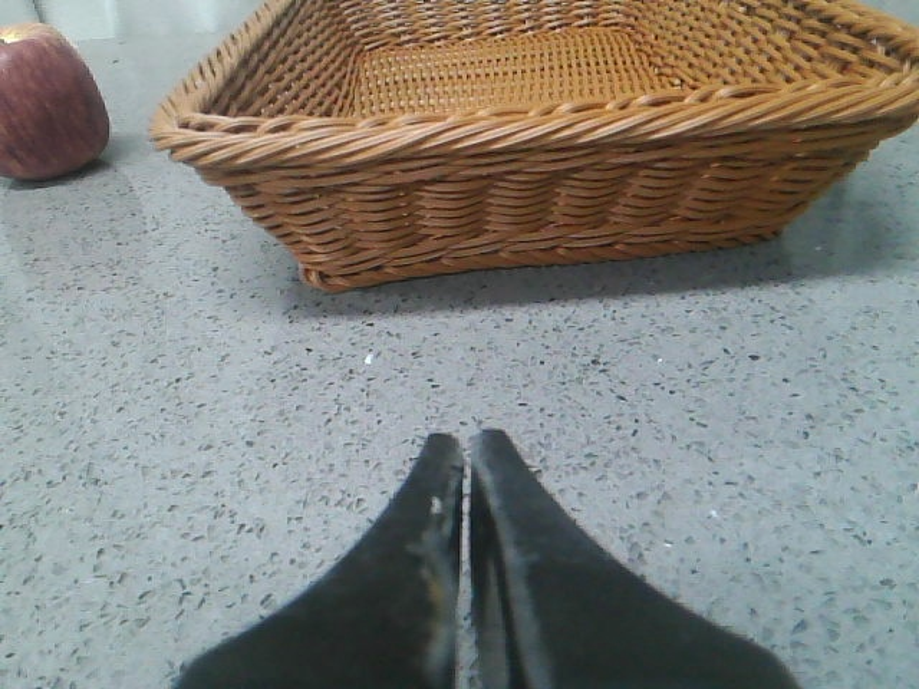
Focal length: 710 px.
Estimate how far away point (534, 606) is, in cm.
6.3
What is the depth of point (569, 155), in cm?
19.9
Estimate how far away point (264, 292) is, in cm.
25.5
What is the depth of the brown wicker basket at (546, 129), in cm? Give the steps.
Physical size ≈ 20.7 cm
Opposite edges: (155, 145), (876, 145)
Size in pixels = 876 − 155 = 721 px
Distance = focal length × physical size ÷ size in pixels = 710 × 20.7 ÷ 721 = 20.4 cm
